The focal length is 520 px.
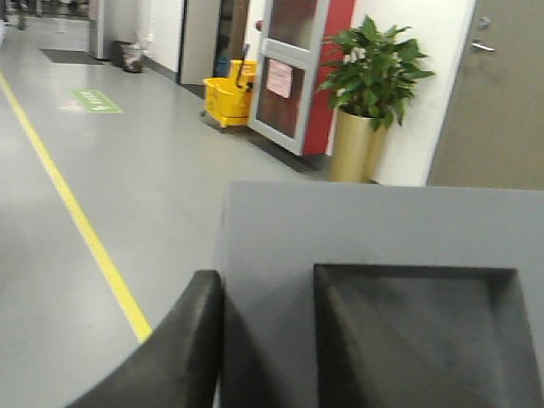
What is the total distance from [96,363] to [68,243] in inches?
30.40

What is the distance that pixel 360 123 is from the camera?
2.859m

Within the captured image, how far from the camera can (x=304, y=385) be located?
0.120 meters

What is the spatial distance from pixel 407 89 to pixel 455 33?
366mm

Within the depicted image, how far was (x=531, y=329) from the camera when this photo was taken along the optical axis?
13.4 centimetres

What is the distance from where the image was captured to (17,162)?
2.965 metres

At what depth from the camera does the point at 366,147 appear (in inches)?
115.45

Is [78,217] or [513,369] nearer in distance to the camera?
[513,369]

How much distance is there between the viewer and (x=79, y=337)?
5.611 feet

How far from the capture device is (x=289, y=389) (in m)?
0.120

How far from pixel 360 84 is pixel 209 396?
9.186 ft

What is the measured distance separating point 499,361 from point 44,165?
3.146 meters

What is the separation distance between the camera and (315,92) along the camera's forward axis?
3301 mm

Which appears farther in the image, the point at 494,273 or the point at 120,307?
the point at 120,307

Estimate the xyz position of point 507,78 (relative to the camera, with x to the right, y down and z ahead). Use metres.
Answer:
(1.116, -0.598, 2.484)

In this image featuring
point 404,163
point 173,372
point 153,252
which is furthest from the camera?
point 404,163

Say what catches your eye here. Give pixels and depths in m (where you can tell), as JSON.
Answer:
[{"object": "yellow mop bucket", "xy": [227, 99]}, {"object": "potted plant", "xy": [373, 88], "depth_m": 2.763}]

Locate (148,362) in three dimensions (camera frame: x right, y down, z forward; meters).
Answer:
(-0.019, 0.024, 0.081)
